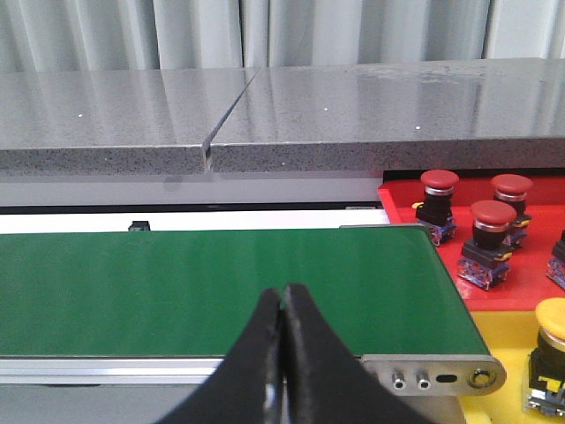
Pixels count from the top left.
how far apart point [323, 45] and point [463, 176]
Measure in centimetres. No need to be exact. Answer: 67 centimetres
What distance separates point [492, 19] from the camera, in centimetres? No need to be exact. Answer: 103 centimetres
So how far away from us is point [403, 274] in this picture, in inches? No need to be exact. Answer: 13 inches
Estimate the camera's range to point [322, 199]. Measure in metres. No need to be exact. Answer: 0.57 metres
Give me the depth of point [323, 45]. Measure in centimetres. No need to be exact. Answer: 109 centimetres
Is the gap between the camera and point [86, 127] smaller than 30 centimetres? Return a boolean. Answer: false
